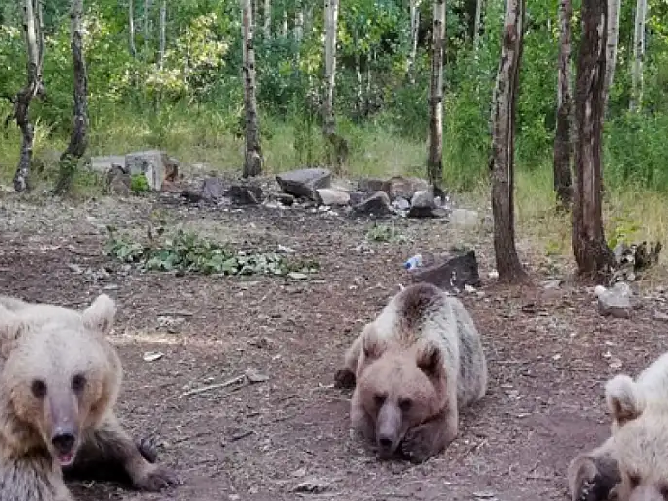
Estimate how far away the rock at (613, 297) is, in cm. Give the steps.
Edge pixels: (593, 293), (632, 293)
Real size ~ 29.3 cm
Size in pixels = 632 - 593 = 39 px
Focal length ~ 910 px
Depth = focal length * real size / size in pixels = 910 * 29.3 / 39 = 683.7 cm
